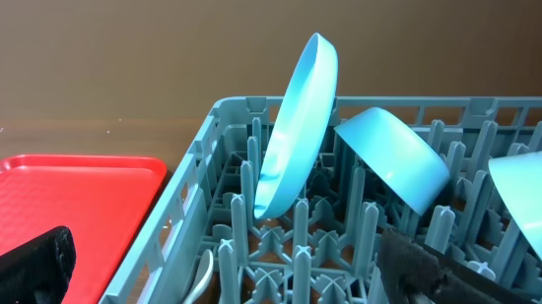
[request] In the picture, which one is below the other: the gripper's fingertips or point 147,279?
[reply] In the picture, point 147,279 is below the gripper's fingertips.
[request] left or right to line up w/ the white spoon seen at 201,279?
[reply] Pretty sure it's left.
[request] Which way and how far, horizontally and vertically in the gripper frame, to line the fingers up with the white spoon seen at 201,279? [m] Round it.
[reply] Move 0.02 meters to the left and 0.16 meters down.
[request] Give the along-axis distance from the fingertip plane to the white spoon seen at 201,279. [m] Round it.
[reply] I'd say 0.12 meters.
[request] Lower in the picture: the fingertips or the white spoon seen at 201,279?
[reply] The white spoon seen at 201,279 is lower in the picture.
